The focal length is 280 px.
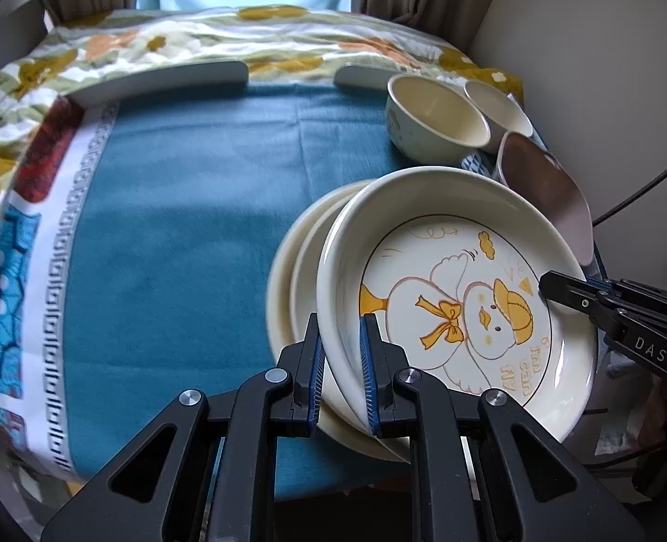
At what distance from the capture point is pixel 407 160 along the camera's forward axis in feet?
0.90

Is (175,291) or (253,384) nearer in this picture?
(253,384)

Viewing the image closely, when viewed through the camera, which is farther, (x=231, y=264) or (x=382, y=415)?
(x=231, y=264)

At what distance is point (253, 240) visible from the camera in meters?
0.21

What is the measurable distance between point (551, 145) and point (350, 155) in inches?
38.72

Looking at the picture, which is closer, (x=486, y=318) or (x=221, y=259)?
(x=486, y=318)

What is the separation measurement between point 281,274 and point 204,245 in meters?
0.08

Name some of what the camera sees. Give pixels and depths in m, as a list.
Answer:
- blue cloth [182,254]: 0.192 m

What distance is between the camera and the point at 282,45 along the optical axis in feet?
2.03

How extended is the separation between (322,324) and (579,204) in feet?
1.14

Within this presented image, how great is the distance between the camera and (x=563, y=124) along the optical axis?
2.154 feet

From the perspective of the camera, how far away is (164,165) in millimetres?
217

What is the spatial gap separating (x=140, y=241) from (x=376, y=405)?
21.0 cm

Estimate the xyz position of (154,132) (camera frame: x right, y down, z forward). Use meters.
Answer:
(-0.191, -0.141, 0.228)

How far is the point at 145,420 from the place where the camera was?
142 millimetres

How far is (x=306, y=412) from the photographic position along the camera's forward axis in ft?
0.23

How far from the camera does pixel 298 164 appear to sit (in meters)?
0.24

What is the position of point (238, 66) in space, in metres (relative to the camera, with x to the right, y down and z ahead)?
(-0.112, -0.230, 0.248)
